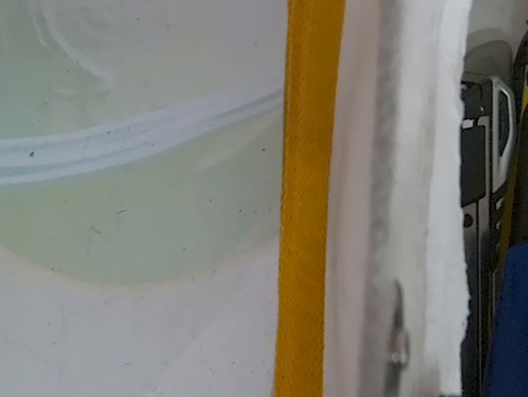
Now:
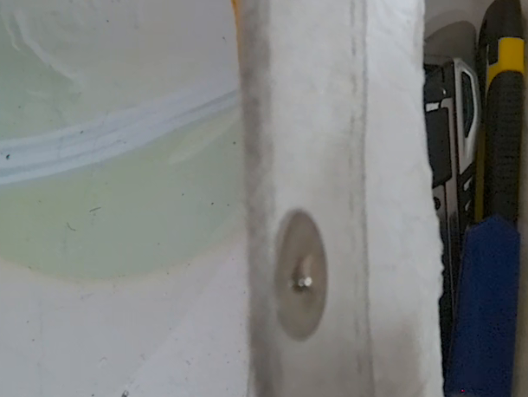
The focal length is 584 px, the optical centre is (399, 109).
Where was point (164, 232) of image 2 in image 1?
[191, 238]
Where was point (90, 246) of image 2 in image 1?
[115, 249]
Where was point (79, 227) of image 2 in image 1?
[104, 229]
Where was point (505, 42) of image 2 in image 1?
out of view
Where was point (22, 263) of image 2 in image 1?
[45, 265]
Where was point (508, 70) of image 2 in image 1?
out of view
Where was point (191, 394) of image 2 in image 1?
out of view
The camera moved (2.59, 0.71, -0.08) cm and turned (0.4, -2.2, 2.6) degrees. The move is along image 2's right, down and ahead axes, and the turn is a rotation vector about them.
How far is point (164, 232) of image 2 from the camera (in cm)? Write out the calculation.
In image 1: (191, 238)
Lens distortion: small, but non-square pixels can throw off triangulation
Estimated depth ≈ 26.3 cm
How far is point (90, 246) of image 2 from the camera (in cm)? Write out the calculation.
In image 1: (115, 249)
Lens distortion: small, but non-square pixels can throw off triangulation
Estimated depth ≈ 25.9 cm
